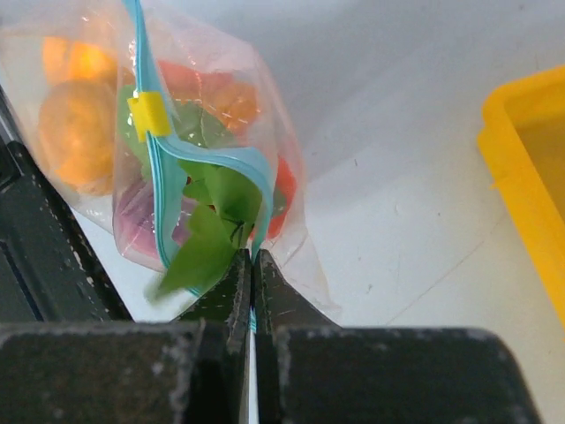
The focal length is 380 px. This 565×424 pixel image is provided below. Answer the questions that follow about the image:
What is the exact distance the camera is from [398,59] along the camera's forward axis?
361mm

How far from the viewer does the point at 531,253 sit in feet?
1.016

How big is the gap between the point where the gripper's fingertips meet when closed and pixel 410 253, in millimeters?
212

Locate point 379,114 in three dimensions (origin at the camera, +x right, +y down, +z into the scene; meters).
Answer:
(0.087, -0.088, 0.352)

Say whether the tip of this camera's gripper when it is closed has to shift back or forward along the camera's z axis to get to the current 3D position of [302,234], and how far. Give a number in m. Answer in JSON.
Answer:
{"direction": "forward", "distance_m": 0.178}

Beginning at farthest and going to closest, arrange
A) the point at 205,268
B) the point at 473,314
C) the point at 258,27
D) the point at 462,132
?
the point at 258,27 → the point at 462,132 → the point at 473,314 → the point at 205,268

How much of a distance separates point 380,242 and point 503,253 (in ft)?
0.320

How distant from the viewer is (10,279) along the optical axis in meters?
0.337

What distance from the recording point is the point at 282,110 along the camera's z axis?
34.8 centimetres

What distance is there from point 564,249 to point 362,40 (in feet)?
0.797

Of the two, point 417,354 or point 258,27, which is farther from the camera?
point 258,27

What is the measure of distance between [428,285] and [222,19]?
1.051ft

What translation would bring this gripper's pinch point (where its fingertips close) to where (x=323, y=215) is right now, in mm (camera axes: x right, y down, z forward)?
(47, -14, 187)

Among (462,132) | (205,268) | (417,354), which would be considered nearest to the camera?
(417,354)

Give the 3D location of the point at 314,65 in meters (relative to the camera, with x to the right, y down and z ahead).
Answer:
(0.030, -0.140, 0.366)

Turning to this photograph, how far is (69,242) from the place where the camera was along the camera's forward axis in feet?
1.131

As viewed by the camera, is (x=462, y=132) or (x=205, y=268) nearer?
(x=205, y=268)

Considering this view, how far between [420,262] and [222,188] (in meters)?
0.243

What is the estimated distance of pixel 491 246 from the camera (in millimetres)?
321

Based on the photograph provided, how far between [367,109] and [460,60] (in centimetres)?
9.6

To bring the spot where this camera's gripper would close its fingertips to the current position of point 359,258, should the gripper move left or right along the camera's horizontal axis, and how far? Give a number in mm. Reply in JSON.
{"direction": "right", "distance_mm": 76}

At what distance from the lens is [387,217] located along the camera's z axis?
33.2 cm

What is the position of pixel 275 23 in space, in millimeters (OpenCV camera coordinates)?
(-7, -188, 379)

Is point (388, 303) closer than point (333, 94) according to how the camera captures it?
Yes

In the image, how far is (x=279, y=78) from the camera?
0.365 meters

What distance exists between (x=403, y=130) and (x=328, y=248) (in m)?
0.125

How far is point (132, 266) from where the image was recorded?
1.111 feet
